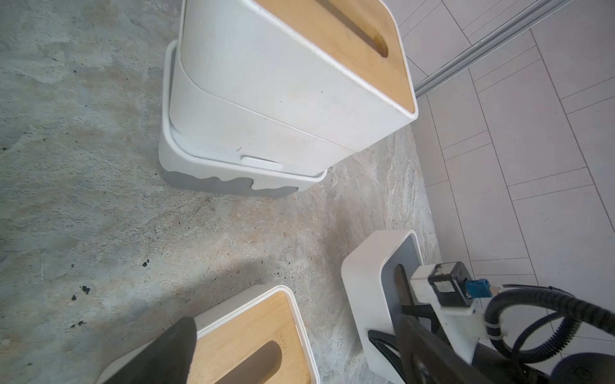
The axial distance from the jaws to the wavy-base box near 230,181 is 16 centimeters.
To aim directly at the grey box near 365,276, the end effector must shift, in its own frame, down.
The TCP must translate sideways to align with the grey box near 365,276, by 9 centimeters to the right.
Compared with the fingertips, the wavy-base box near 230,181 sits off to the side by 7 centimeters to the left.
